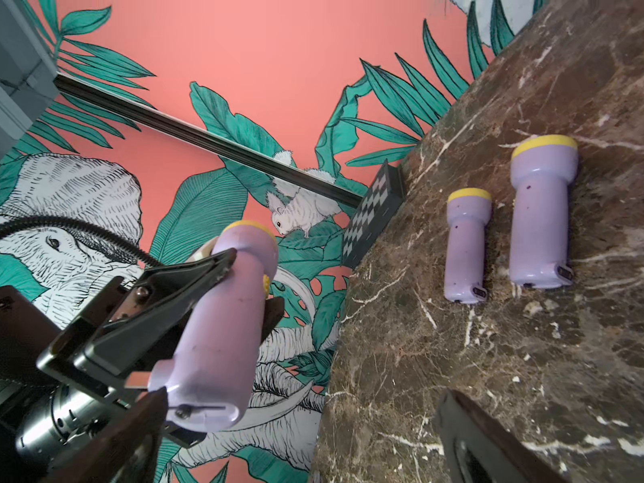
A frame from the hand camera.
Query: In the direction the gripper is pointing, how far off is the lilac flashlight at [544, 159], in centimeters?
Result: about 17.8 centimetres
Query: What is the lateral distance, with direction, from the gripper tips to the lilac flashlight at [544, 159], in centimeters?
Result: right by 20.7 centimetres
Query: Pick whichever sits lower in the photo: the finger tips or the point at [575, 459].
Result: the point at [575, 459]
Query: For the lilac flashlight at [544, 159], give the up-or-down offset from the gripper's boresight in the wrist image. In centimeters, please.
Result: up by 4.8 centimetres
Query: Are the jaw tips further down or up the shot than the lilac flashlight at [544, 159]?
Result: down
